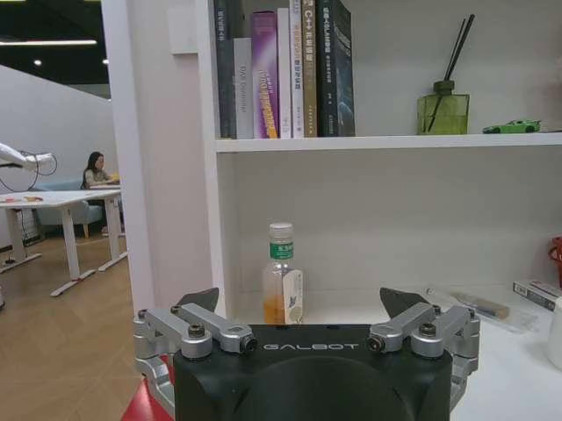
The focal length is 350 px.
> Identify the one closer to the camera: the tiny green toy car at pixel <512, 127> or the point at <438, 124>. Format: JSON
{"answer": "tiny green toy car at pixel <512, 127>"}
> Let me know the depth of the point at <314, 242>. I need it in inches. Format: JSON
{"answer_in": 31.6}
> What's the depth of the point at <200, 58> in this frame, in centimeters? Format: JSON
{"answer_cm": 49.7}
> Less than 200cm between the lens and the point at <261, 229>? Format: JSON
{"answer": true}
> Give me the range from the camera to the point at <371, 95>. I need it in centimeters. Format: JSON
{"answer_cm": 74.0}
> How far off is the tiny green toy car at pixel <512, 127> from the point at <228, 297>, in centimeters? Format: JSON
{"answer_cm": 53.6}
